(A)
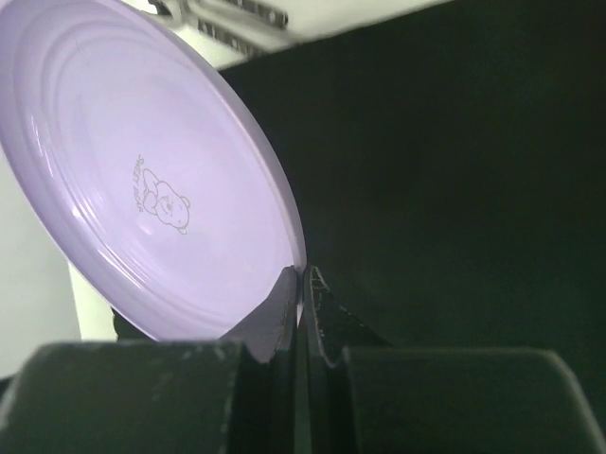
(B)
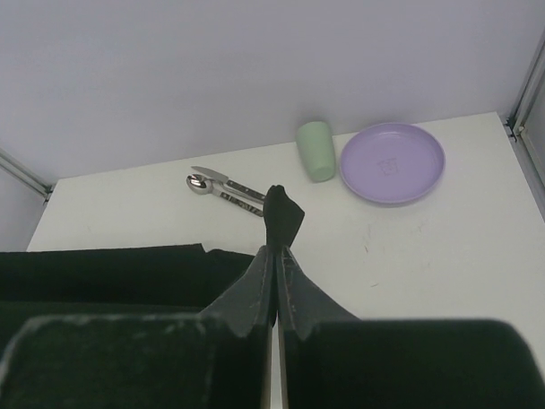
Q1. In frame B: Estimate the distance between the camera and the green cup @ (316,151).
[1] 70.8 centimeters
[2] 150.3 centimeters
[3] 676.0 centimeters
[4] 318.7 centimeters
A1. [1]

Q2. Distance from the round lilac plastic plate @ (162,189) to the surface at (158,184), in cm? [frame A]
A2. 0.3 centimeters.

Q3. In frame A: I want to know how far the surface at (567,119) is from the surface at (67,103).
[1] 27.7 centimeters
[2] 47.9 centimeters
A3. [1]

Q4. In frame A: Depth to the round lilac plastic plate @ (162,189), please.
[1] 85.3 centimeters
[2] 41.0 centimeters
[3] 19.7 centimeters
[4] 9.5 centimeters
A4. [3]

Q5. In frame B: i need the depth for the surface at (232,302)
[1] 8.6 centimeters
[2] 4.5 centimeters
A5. [1]

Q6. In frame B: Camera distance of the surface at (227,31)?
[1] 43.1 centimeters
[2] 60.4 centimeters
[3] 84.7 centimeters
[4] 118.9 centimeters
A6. [2]

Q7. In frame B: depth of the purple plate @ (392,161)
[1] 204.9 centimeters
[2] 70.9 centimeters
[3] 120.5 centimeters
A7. [2]

